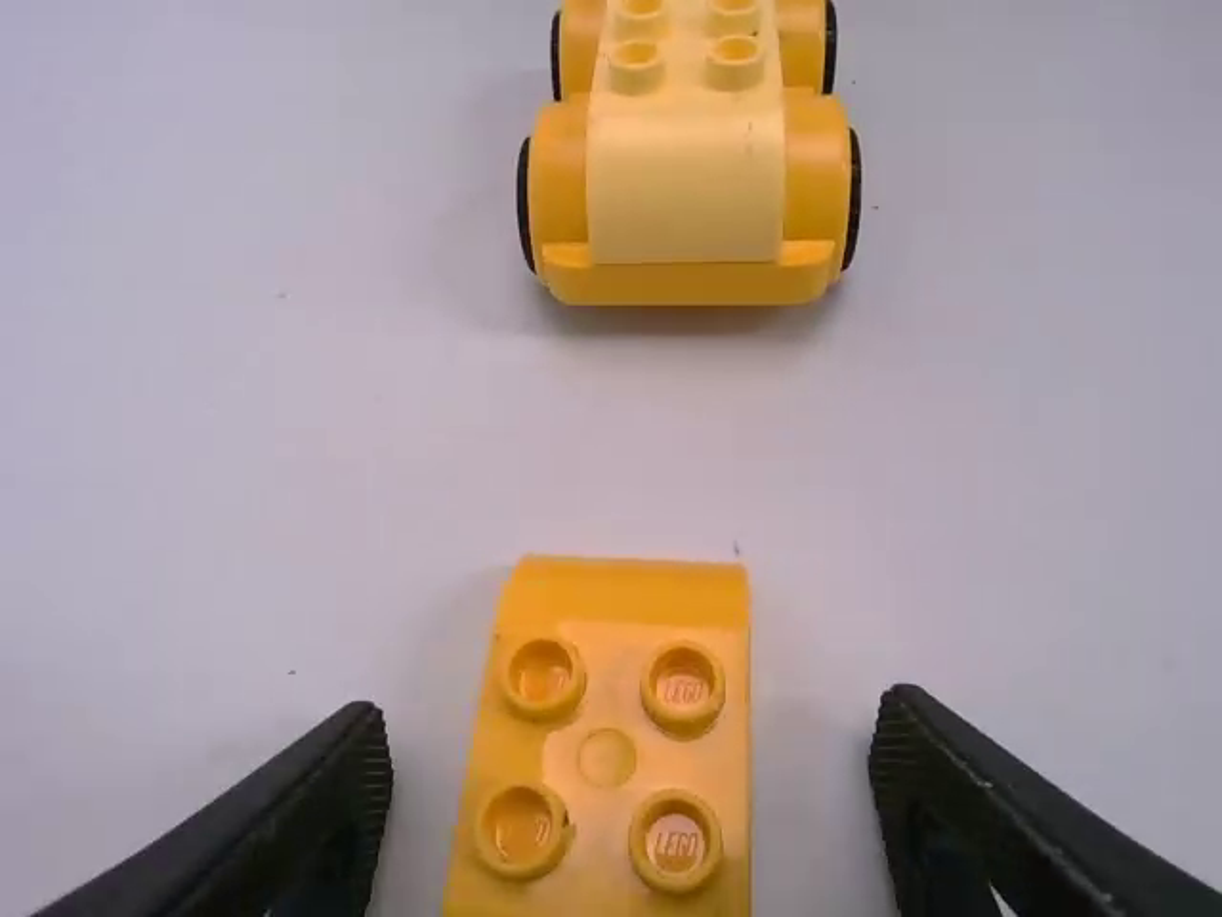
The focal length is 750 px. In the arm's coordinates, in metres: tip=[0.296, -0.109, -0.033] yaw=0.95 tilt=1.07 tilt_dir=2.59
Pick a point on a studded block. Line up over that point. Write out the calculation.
Studded block: pixel (615, 736)
Going straight down, the gripper lands at: (631, 736)
Gap right in the image ≈ 0.000 m
Gap up in the image ≈ -0.003 m
Image right, in the arm's axes = (cos(yaw), sin(yaw)) = (cos(0.95), sin(0.95)) = (0.582, 0.813)
Image up, in the arm's axes = (-sin(yaw), cos(yaw)) = (-0.813, 0.582)
Move = gap right × image right + gap up × image up = 0.000 × (0.582, 0.813) + (-0.003) × (-0.813, 0.582) = (0.002, -0.002) m
Target = tip + move = (0.296, -0.109) + (0.002, -0.002) = (0.298, -0.111) m
Distance to move = √(0.002² + (-0.002)²) = 0.003 m
Lined up before moving (within 0.02 m)? 0.003 < 0.02, so yes
